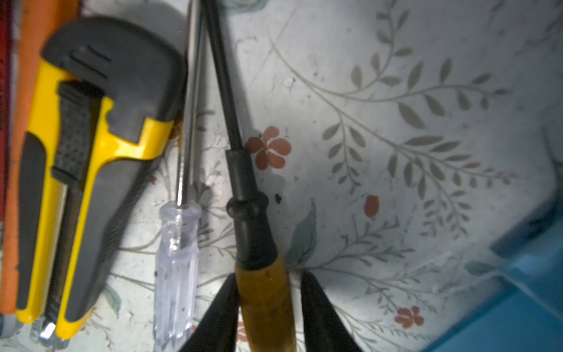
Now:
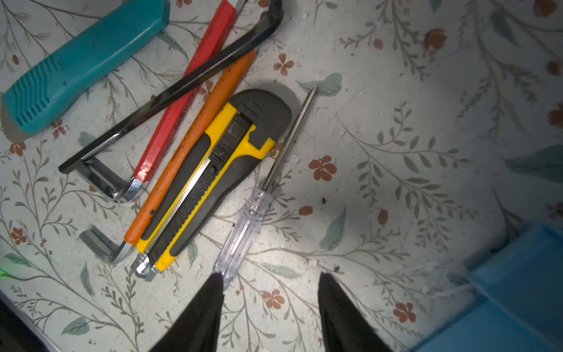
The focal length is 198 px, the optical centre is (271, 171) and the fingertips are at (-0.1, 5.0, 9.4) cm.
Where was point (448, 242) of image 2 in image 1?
[468, 223]
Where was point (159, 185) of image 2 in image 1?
[9, 230]
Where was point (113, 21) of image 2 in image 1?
out of view
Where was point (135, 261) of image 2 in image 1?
[32, 331]
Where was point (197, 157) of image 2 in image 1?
[36, 179]
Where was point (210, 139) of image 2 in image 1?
[41, 142]
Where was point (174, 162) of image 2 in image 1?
[11, 190]
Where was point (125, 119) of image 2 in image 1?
out of view
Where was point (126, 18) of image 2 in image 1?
out of view
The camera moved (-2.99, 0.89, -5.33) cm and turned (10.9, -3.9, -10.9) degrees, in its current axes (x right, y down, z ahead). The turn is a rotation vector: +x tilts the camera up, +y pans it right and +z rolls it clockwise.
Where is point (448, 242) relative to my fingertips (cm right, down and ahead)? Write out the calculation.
Same point in image 1: (468, 223)
Lens distortion: small
With the camera's turn undone = (468, 223) rotated by (-10.9, 3.9, 10.9) degrees = (498, 318)
Parallax in y = 318 − 242 = 76 px
Pixels from centre = 318 − 171 = 147 px
Depth = (focal length × move down − pixels from centre × move ahead) / parallax = (198 × 0.89 − 147 × (-5.33)) / 76 = (176.22 − (-783.51)) / 76 = 959.73 / 76 = 12.6 cm
Right of the camera ≈ 11.3 cm
Down from the camera ≈ 4.2 cm
Offset = (right, down, depth) − fingertips = (11.3, 4.2, 12.6) − (-0.1, 5.0, 9.4) = (11.4, -0.8, 3.2) cm
Between the fingers? no
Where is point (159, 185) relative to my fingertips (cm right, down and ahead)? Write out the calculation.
Same point in image 1: (9, 230)
Lens distortion: small
With the camera's turn undone = (9, 230) rotated by (-10.9, 3.9, 10.9) degrees = (22, 217)
Parallax in x = 22 − 159 = -137 px
Pixels from centre = 22 − 271 = -249 px
Depth = (focal length × move right − pixels from centre × move ahead) / parallax = (198 × (-2.99) − (-249) × (-5.33)) / (-137) = (-592.02 − 1327.17) / (-137) = -1919.19 / (-137) = 14.0 cm
Right of the camera = (x − centre x) × depth / focal length = (159 − 271) × 14.0 / 198 = -7.9 cm
Down from the camera = (y − centre y) × depth / focal length = (185 − 171) × 14.0 / 198 = 1.0 cm
Offset = (right, down, depth) − fingertips = (-7.9, 1.0, 14.0) − (-0.1, 5.0, 9.4) = (-7.8, -4.0, 4.6) cm
Between the fingers? no
